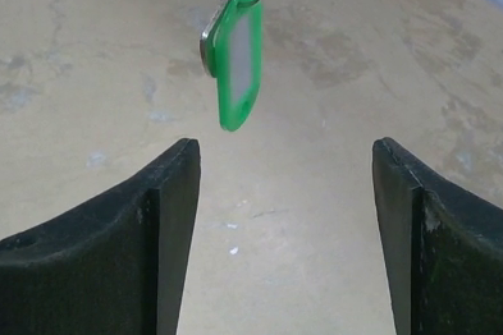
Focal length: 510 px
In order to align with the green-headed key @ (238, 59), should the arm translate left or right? left
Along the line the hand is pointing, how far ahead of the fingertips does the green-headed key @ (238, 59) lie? approx. 1.6 cm
